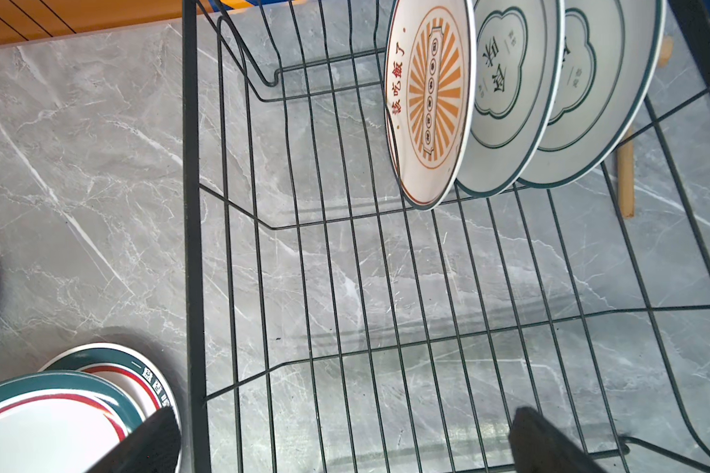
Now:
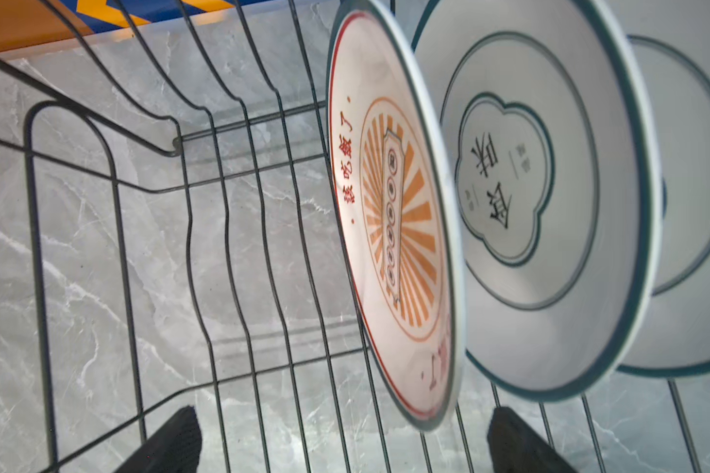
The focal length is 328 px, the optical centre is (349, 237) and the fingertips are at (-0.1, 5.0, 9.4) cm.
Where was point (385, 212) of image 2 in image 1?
[426, 87]
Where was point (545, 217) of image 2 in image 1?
[524, 67]
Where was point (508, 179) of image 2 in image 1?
[504, 58]
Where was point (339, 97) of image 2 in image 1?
[397, 30]
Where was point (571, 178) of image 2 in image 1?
[535, 40]
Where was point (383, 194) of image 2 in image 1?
[426, 74]
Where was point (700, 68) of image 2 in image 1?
out of view
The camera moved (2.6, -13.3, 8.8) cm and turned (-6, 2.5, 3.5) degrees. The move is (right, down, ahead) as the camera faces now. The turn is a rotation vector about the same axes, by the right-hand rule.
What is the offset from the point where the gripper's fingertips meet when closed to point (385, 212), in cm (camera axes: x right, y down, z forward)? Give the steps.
Match in image 1: (426, 87)
Lens distortion: small, but non-square pixels can throw off triangulation
Depth ≈ 15.8 cm
Right of the camera = (x - centre x) * depth / focal length = (385 - 349) * 15.8 / 328 = 1.7 cm
Down from the camera = (y - centre y) * depth / focal length = (212 - 237) * 15.8 / 328 = -1.2 cm
From the fingertips = (right, down, depth) - fingertips = (1.7, -1.2, 15.8) - (-0.1, 5.0, 9.4) = (1.8, -6.2, 6.4) cm
If I closed now, would that point be between the fingertips? no
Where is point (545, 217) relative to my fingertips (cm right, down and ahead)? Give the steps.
Match in image 1: (524, 67)
Lens distortion: small, but non-square pixels can throw off triangulation
Depth ≈ 12.4 cm
Right of the camera = (x - centre x) * depth / focal length = (545 - 349) * 12.4 / 328 = 7.4 cm
Down from the camera = (y - centre y) * depth / focal length = (217 - 237) * 12.4 / 328 = -0.8 cm
From the fingertips = (right, down, depth) - fingertips = (7.4, -0.8, 12.4) - (-0.1, 5.0, 9.4) = (7.5, -5.8, 3.0) cm
If I closed now, would that point be between the fingertips? no
